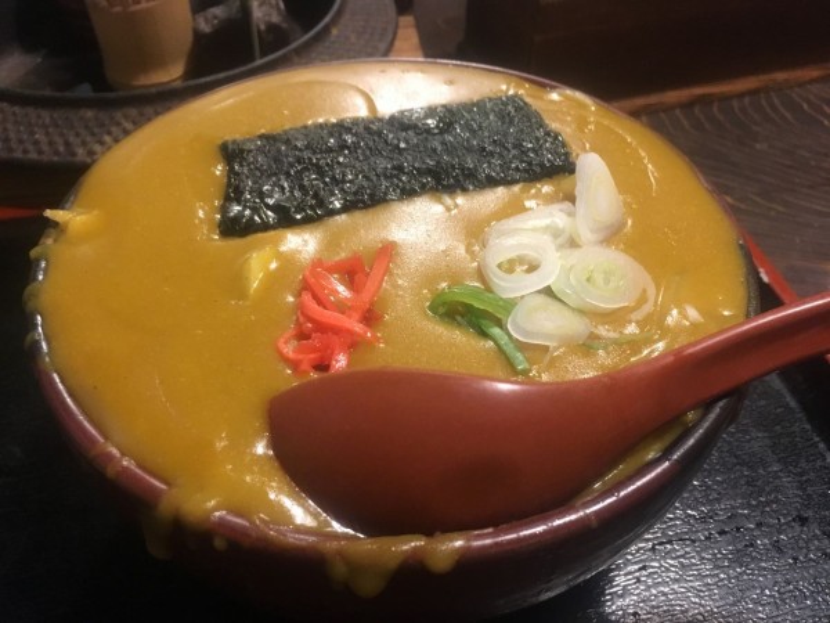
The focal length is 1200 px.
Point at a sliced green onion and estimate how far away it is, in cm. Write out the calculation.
Pixel: (603, 281)
Edges: (559, 273), (655, 290)
Size in the image = sqrt((655 - 559)**2 + (290 - 273)**2) = 97 px
Physical size ~ 2.6 cm
Depth = focal length * physical size / size in the image = 1200 * 2.6 / 97 = 32.2 cm
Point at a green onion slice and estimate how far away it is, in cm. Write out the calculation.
Pixel: (480, 317)
Edges: (446, 288), (529, 364)
Size in the image = sqrt((529 - 446)**2 + (364 - 288)**2) = 113 px
Physical size ~ 2.9 cm
Depth = focal length * physical size / size in the image = 1200 * 2.9 / 113 = 30.8 cm
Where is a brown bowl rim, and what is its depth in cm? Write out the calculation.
Pixel: (476, 540)
Edges: (61, 424), (731, 418)
Size in the image = sqrt((731 - 61)**2 + (424 - 418)**2) = 670 px
Physical size ~ 15.5 cm
Depth = focal length * physical size / size in the image = 1200 * 15.5 / 670 = 27.8 cm
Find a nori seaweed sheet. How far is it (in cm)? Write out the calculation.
Pixel: (385, 162)
Edges: (227, 187), (559, 134)
Size in the image = sqrt((559 - 227)**2 + (187 - 134)**2) = 336 px
Physical size ~ 10.1 cm
Depth = focal length * physical size / size in the image = 1200 * 10.1 / 336 = 36.1 cm
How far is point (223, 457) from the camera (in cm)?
28.5
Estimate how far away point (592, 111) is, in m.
0.39
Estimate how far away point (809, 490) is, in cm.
36.3
